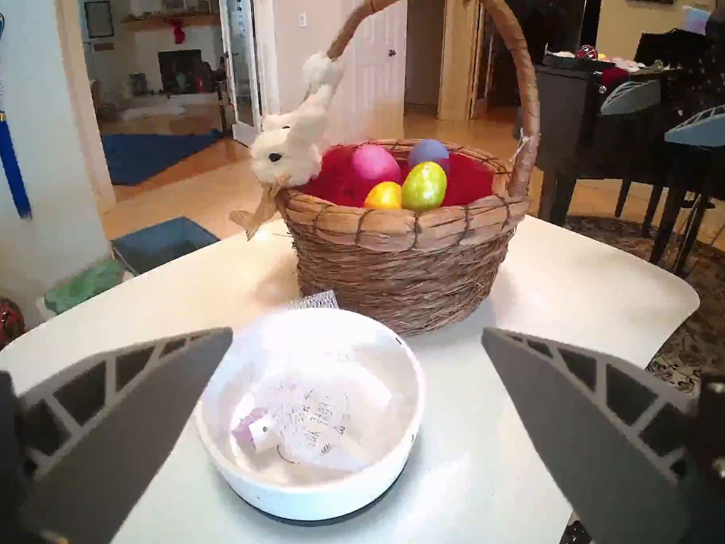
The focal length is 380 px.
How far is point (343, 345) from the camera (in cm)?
28.2
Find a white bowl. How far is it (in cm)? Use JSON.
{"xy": [337, 362], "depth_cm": 27.9}
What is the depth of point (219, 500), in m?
0.209
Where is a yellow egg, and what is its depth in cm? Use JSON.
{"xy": [386, 195], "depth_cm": 32.1}
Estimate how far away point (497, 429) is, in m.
0.253
